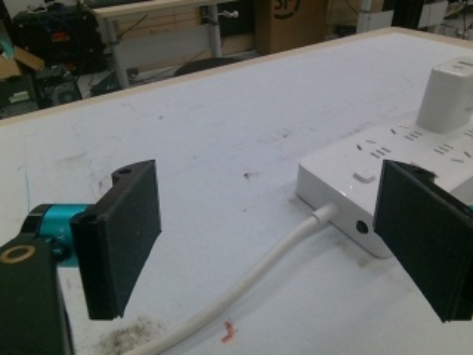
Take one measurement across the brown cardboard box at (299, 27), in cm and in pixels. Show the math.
Real size ≈ 58.2 cm
Opposite edges: (256, 27), (324, 27)
Size in the image = 324 - 256 = 68 px
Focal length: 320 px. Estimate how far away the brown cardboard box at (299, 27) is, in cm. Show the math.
Depth = focal length × real size / size in the image = 320 × 58.2 / 68 = 273.9 cm
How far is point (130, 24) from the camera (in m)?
2.257
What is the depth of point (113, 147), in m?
0.330
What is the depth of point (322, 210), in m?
0.215
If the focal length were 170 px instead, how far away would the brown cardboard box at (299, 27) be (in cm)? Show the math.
Depth = focal length × real size / size in the image = 170 × 58.2 / 68 = 145.5 cm
